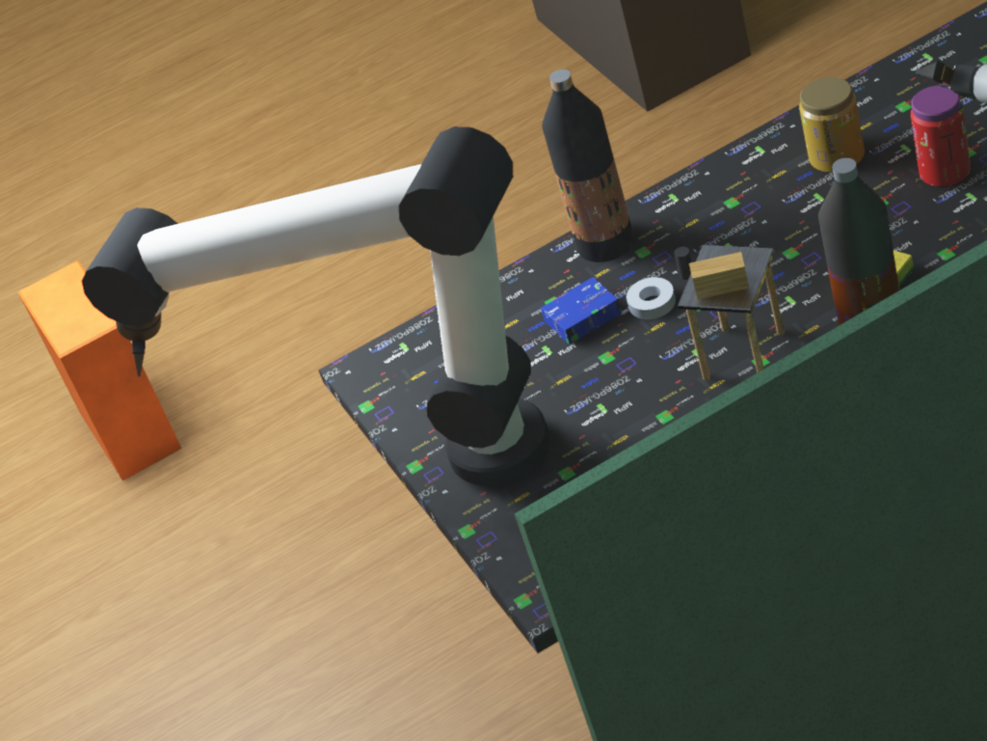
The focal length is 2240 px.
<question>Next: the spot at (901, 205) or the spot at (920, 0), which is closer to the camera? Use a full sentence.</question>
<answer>Between the spot at (920, 0) and the spot at (901, 205), the nearer to the camera turns out to be the spot at (901, 205).</answer>
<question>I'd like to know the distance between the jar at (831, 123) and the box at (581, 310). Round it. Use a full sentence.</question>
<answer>The estimated distance from the box at (581, 310) to the jar at (831, 123) is 0.5 meters.</answer>
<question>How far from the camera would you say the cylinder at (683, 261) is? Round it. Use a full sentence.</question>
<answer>The cylinder at (683, 261) has a depth from the camera of 3.2 meters.</answer>
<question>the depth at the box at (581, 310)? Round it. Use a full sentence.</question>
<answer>Relative to the camera, the box at (581, 310) sits at a depth of 3.2 meters.</answer>
